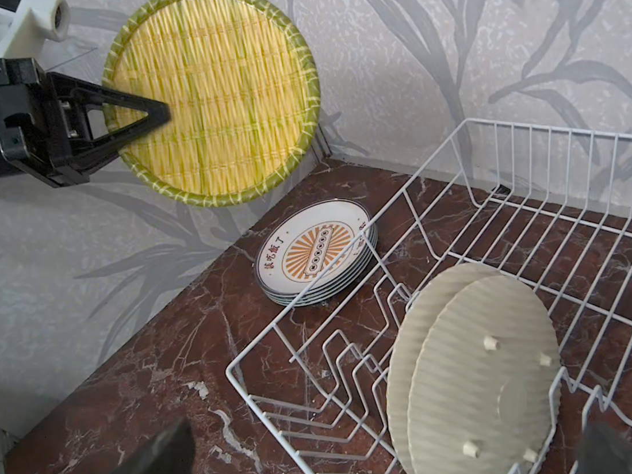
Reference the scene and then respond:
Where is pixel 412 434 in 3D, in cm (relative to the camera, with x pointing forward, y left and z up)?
(26.5, -6.7, -12.5)

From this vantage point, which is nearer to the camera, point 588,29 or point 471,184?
point 588,29

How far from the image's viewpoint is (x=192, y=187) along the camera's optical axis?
36.0 centimetres

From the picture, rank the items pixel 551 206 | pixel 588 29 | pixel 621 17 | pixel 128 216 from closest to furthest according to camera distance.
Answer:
pixel 621 17 < pixel 588 29 < pixel 551 206 < pixel 128 216

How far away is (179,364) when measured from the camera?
2.078 ft

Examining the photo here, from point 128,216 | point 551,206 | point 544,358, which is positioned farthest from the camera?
point 128,216

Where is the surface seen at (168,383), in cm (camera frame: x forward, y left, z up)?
(61.5, 20.5, -19.6)

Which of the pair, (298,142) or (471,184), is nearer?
(298,142)

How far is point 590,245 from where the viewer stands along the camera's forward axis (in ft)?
1.445

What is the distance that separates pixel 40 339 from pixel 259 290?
36.4cm

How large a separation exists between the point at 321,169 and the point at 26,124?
61.3 cm

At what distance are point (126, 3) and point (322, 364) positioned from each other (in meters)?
0.617

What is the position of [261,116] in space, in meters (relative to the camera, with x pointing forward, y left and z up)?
(0.362, 0.046, 0.103)

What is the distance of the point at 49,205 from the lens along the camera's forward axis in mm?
689

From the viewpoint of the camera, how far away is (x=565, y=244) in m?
0.459

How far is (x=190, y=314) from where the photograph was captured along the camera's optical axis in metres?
0.709

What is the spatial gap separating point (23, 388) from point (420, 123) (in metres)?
0.777

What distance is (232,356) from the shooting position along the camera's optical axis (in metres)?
0.596

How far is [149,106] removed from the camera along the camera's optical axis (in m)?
0.349

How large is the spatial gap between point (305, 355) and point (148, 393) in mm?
248

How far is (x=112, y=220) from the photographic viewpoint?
0.746 m

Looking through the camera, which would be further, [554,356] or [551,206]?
[551,206]

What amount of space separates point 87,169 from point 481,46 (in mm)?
473
